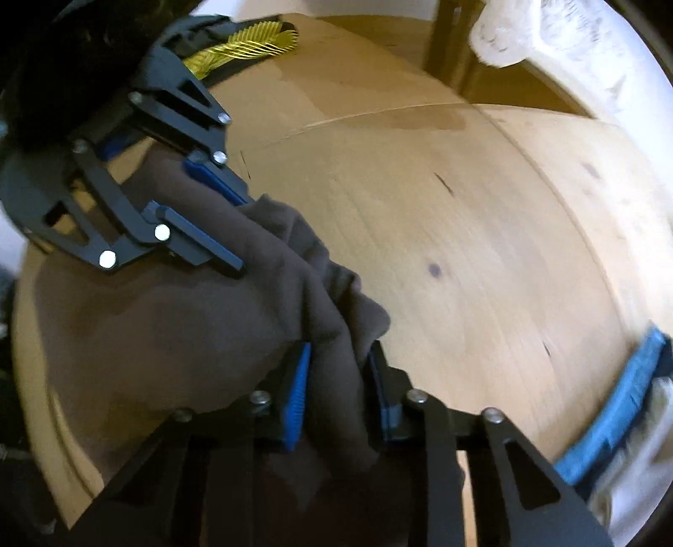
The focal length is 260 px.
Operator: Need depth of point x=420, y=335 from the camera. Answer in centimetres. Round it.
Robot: 14
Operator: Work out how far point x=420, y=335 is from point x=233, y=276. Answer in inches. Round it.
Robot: 4
